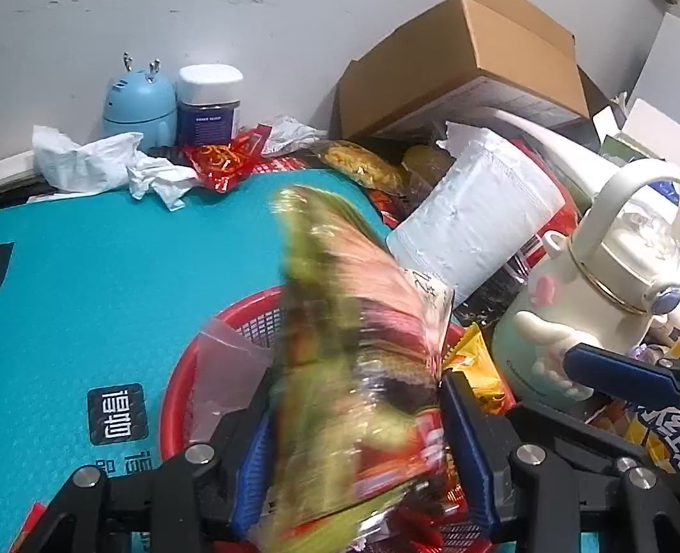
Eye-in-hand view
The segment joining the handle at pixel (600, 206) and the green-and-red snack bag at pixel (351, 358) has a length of 18 cm.
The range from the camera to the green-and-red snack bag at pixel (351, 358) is 9 cm.
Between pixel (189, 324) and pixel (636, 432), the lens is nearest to pixel (636, 432).
